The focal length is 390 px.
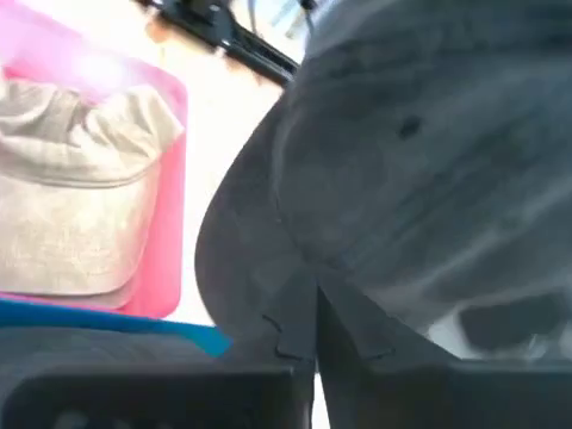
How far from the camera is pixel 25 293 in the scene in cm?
22.3

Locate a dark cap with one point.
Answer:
[461, 178]

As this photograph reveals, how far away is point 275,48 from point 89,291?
1.948 feet

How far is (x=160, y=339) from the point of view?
24.9cm

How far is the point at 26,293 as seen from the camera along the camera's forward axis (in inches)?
8.81

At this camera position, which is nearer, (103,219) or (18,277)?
(18,277)

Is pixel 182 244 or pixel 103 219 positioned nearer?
pixel 103 219

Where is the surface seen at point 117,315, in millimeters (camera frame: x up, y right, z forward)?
(-63, -105, 236)

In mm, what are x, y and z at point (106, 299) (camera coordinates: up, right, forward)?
(-60, -126, 267)

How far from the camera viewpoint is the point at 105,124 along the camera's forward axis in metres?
0.306

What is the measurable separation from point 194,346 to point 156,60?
389 millimetres

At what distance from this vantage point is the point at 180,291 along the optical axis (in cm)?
34.9

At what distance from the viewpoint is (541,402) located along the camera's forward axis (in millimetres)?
35

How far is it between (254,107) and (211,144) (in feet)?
0.461

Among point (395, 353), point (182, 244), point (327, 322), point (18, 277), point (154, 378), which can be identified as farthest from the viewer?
point (182, 244)

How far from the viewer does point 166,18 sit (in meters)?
0.551

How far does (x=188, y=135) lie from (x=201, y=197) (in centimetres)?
8.8

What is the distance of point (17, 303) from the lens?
20.5 cm
